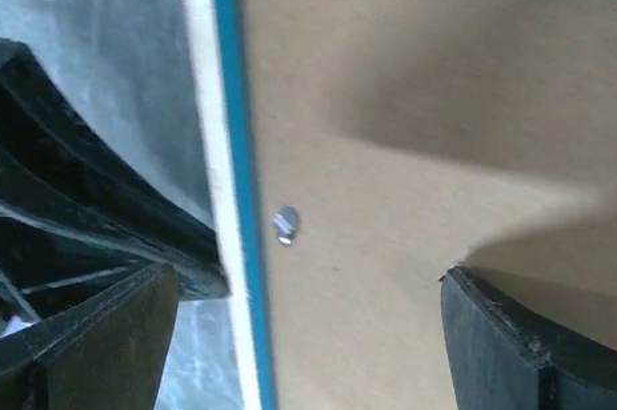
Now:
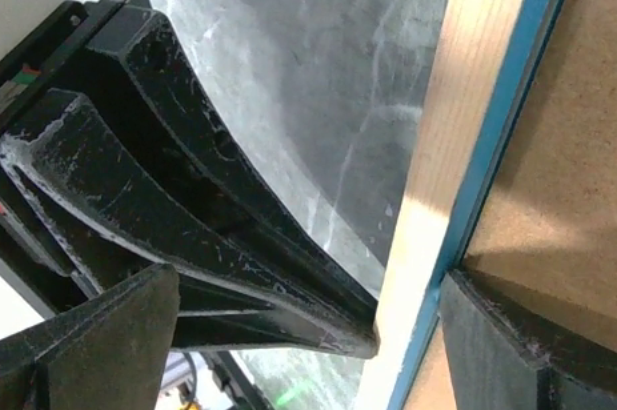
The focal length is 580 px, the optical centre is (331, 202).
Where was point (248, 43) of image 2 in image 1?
[112, 90]
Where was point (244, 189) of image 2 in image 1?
[104, 171]
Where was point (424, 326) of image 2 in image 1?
[252, 249]
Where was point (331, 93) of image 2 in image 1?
[167, 103]
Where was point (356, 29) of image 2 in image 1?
[168, 46]
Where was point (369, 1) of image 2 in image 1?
[170, 23]
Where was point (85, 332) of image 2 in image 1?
on the gripper
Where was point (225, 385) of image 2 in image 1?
out of view
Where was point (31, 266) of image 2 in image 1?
out of view
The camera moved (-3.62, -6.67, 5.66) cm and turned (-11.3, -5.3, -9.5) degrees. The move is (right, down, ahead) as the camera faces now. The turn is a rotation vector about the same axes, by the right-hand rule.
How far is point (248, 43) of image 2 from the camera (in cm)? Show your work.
In image 1: (112, 90)
Lens distortion: small
Corrected for the turn = (112, 90) rotated by (11.3, 5.3, 9.5) degrees = (191, -62)
Shift in y = -62 - 43 = -105 px
Pixels from centre = -62 - 202 = -264 px
Depth = (focal length * move down - pixels from centre * move ahead) / shift = (580 * (-6.67) - (-264) * 5.66) / (-105) = (-3868.6 - (-1494.24)) / (-105) = -2374.36 / (-105) = 22.6 cm
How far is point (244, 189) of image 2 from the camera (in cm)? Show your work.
In image 1: (104, 171)
Lens distortion: small
Corrected for the turn = (104, 171) rotated by (11.3, 5.3, 9.5) degrees = (174, 23)
Shift in y = 23 - 189 = -166 px
Pixels from centre = 23 - 202 = -179 px
Depth = (focal length * move down - pixels from centre * move ahead) / shift = (580 * (-6.67) - (-179) * 5.66) / (-166) = (-3868.6 - (-1013.14)) / (-166) = -2855.46 / (-166) = 17.2 cm
